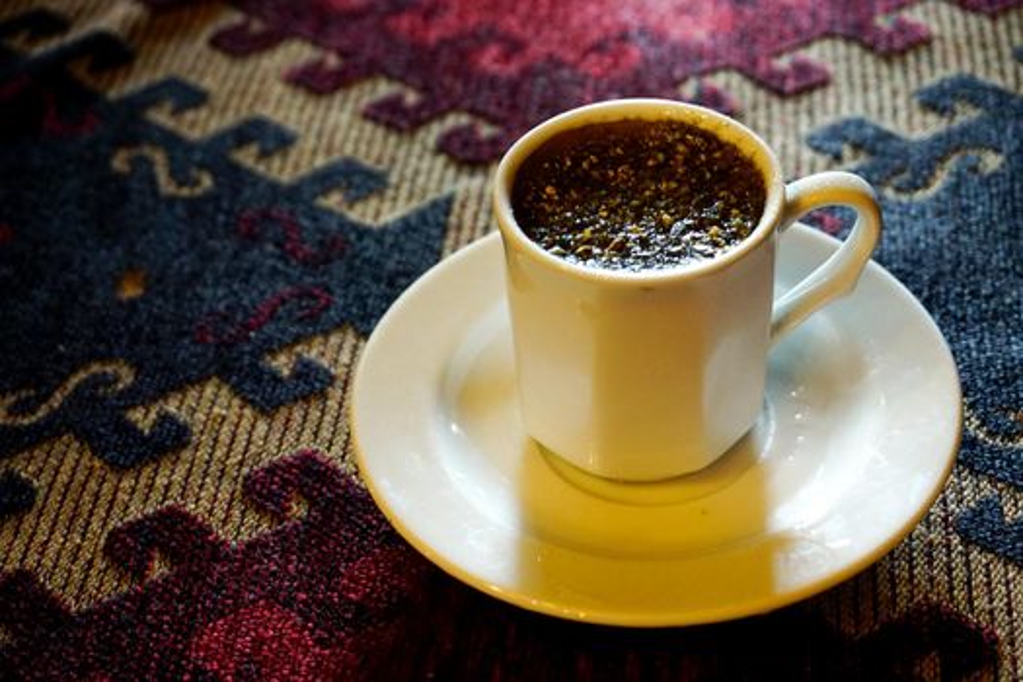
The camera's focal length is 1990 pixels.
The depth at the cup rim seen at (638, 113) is 42 cm.
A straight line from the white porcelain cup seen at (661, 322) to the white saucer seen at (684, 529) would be 5 cm long.
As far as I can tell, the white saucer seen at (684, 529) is 41 cm from the camera.
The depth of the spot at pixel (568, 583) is 39 cm.
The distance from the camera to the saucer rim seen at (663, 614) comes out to 38 cm.
